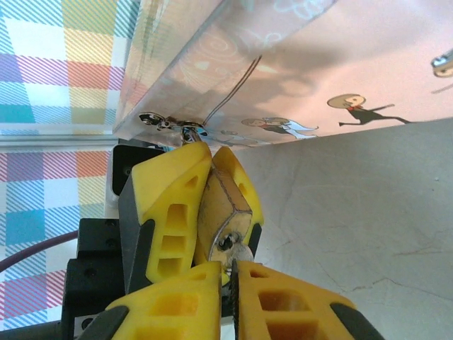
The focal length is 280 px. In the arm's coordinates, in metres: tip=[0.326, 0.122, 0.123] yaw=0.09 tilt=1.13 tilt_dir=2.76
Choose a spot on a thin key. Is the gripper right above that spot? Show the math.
Thin key: at (239, 253)
Where the gripper would land: (416, 232)
Gap right in the picture ≈ -0.012 m
Gap up in the picture ≈ 0.002 m
Picture right, in the arm's axes = (cos(yaw), sin(yaw)) = (cos(0.09), sin(0.09)) = (0.996, 0.090)
Picture up, in the arm's axes = (-sin(yaw), cos(yaw)) = (-0.090, 0.996)
Move = gap right × picture right + gap up × picture up = -0.012 × (0.996, 0.090) + 0.002 × (-0.090, 0.996) = (-0.012, 0.001) m
New position = tip + move = (0.326, 0.122) + (-0.012, 0.001) = (0.314, 0.123) m
Length of the move = √((-0.012)² + 0.001²) = 0.012 m
Lined up (within 0.02 m)? 0.012 < 0.02, so yes
